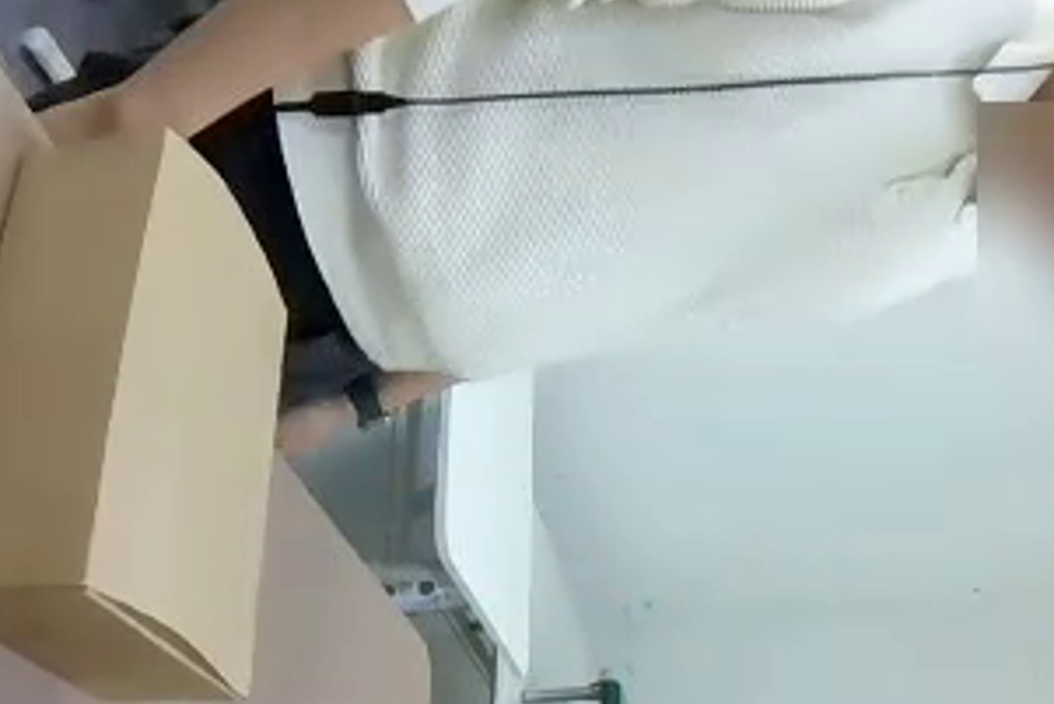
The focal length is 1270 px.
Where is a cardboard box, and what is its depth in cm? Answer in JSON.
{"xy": [103, 509], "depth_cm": 52.4}
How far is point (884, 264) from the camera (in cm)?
92.3
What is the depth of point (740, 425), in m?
3.255
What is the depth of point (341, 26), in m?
0.828
